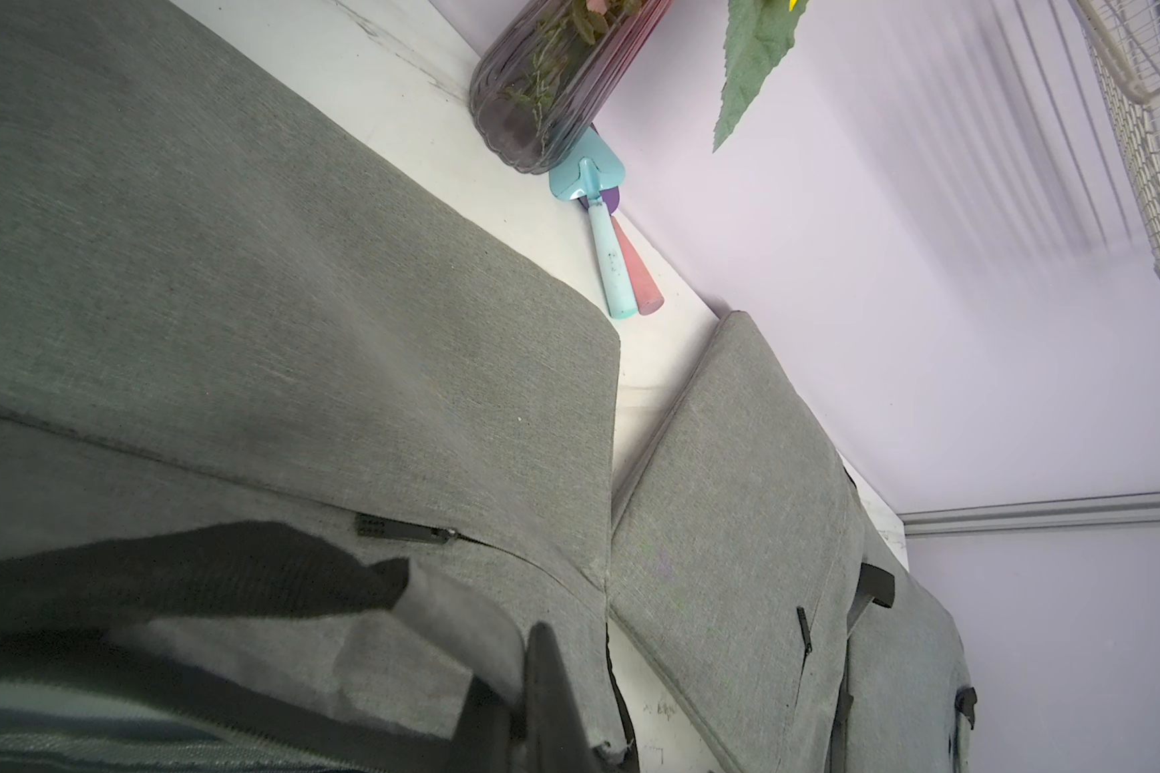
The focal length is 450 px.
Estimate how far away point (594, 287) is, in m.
0.433
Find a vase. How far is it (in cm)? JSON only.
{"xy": [546, 76], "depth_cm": 36.3}
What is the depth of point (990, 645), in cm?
64.3
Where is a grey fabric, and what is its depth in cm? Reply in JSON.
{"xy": [742, 527], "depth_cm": 39.0}
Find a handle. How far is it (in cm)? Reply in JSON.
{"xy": [622, 307], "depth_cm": 42.5}
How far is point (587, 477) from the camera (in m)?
0.308
